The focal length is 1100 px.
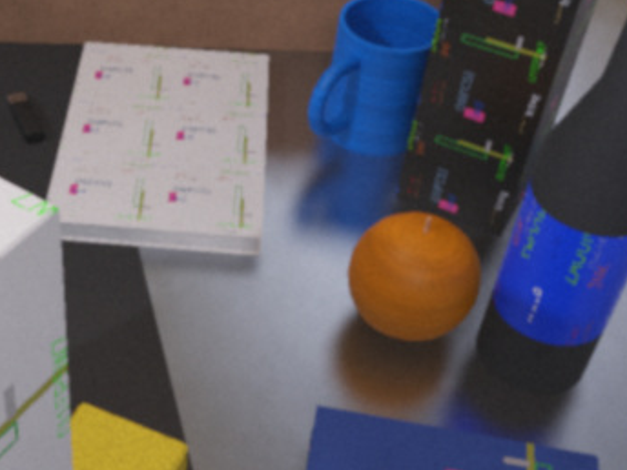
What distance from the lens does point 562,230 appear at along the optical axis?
0.54m

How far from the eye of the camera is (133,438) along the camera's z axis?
0.52 metres

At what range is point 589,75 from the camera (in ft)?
2.77

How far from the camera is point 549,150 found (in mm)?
534

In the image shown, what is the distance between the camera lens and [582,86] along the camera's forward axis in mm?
834

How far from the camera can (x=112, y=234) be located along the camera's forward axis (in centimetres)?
65.2

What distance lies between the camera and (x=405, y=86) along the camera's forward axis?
712 mm

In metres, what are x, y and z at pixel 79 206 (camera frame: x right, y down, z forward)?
(-0.140, -0.017, 0.653)

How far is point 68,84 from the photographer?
30.20 inches

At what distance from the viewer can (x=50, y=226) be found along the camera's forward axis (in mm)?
236
